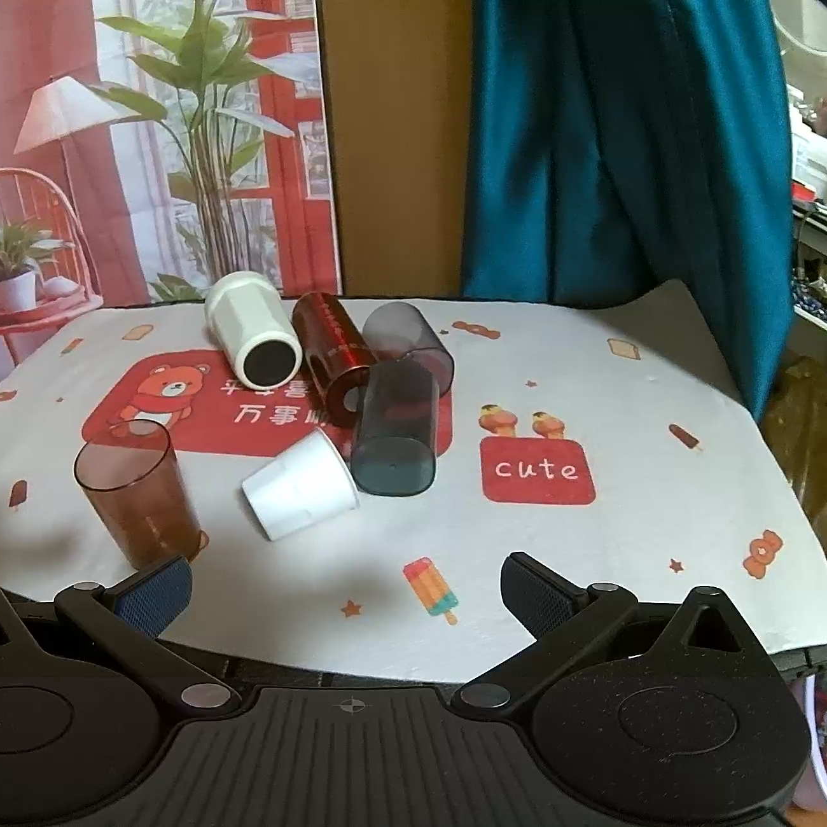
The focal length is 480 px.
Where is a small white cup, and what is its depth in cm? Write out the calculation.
Position in the image: (303, 487)
Endpoints: (251, 510), (345, 463)
Span in the image = √((345 - 251)² + (510 - 463)²) = 105 px
Actual span ≈ 6.8 cm
Depth = focal length · actual span / span in the image = 480 · 6.8 / 105 = 31.1 cm
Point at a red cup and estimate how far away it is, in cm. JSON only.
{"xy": [334, 357], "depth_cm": 41.3}
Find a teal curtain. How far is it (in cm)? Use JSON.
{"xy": [624, 147], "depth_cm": 37.0}
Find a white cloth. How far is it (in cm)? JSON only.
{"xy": [592, 382], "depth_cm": 45.2}
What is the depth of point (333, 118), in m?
0.654
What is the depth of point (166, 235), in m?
0.789
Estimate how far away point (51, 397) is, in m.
0.511
